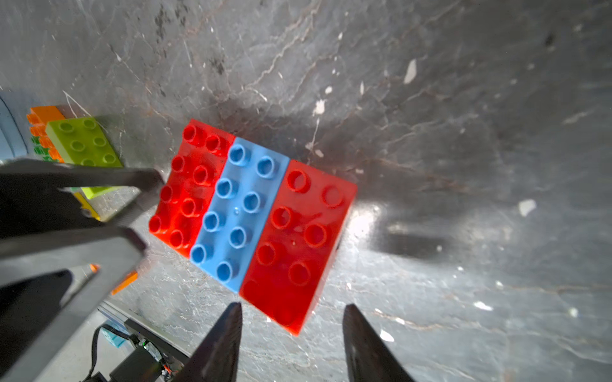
What's the hand-relative offset to the blue brick? Use mm. Format: JSON Count left and down and forward as positive. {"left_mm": 27, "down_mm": -36, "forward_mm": 22}
